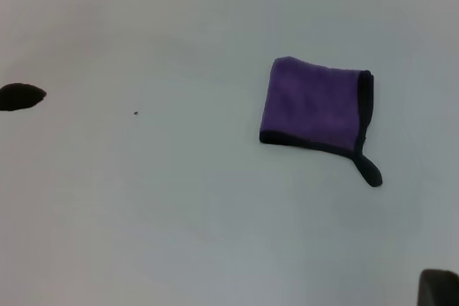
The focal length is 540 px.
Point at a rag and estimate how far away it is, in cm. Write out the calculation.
Pixel: (318, 108)
Edge pixels: (264, 109), (366, 128)
Size in pixels = √((366 - 264)² + (128 - 109)²) = 104 px
True size ≈ 11.1 cm
Depth = focal length × true size / size in pixels = 540 × 11.1 / 104 = 57.6 cm
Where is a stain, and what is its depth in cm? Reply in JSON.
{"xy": [19, 96], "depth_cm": 60.1}
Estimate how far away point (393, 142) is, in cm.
57.4
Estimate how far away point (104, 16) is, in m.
0.677
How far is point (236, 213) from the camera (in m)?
0.522
